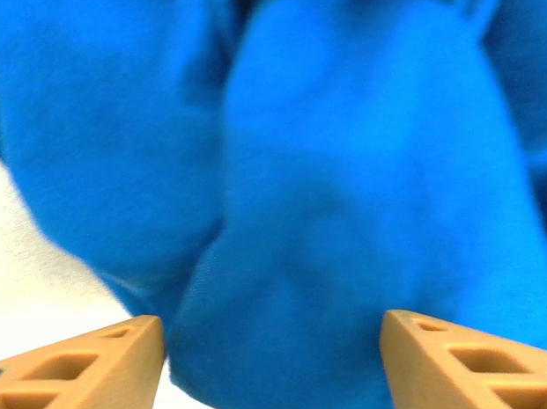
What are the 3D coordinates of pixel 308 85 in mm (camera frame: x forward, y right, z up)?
(88, 9, 30)

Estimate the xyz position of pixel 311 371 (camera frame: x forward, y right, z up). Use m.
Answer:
(0.101, 0.011, -0.049)

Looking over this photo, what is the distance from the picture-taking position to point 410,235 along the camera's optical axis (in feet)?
0.30

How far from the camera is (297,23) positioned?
0.09 meters

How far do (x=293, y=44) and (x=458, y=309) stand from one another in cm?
8.4

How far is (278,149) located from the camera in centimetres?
8.6

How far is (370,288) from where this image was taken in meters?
0.10

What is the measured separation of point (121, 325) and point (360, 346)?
0.07m

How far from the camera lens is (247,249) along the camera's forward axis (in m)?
0.09

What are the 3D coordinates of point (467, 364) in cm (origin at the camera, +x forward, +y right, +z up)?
(7.3, 4.1, -3.4)

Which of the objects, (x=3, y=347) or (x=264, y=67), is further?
(x=3, y=347)

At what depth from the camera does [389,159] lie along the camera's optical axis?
0.09m

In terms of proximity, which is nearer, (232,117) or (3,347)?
(232,117)

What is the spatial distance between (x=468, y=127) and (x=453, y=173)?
0.040ft

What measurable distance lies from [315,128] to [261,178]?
0.02 m

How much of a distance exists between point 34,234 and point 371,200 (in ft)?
0.36

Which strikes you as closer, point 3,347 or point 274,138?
point 274,138

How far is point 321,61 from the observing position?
0.290ft

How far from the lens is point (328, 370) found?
3.98 inches

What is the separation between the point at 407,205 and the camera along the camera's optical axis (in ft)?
0.30

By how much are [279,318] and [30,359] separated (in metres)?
0.06
